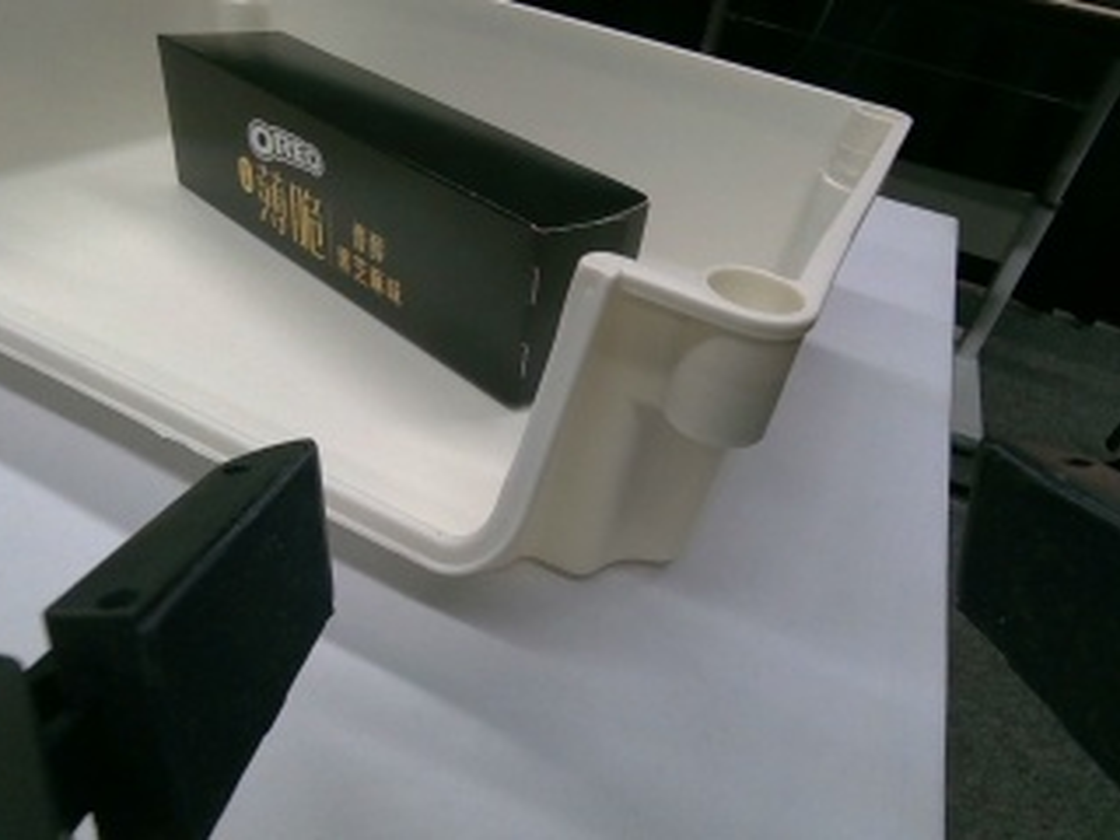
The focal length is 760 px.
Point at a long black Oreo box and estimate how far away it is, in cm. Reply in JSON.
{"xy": [439, 218], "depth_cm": 20.5}
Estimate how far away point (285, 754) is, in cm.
13.2
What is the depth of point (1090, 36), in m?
1.055
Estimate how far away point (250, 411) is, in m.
0.202
